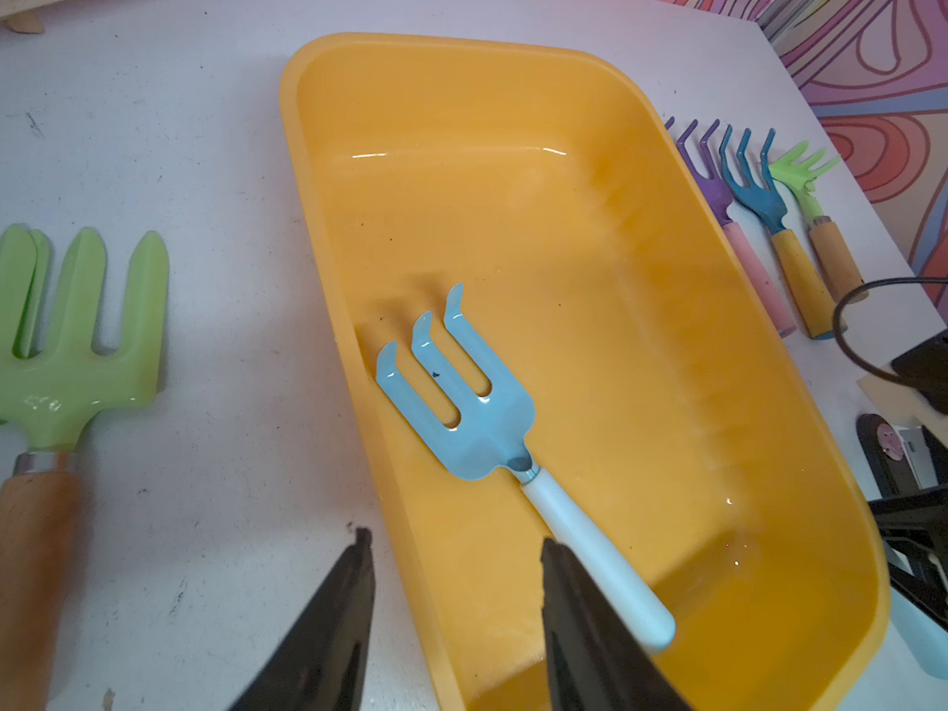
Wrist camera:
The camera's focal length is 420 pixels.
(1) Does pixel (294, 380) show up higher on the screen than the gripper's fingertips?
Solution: yes
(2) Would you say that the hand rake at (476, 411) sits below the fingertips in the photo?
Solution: no
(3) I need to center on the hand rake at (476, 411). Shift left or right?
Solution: right
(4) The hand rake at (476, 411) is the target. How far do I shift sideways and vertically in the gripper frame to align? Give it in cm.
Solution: right: 1.3, down: 5.6
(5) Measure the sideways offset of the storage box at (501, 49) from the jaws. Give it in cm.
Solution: right: 2.9
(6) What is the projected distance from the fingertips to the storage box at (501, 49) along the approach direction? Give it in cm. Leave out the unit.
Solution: 23.9
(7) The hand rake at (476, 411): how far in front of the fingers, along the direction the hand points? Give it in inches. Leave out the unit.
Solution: 5.2
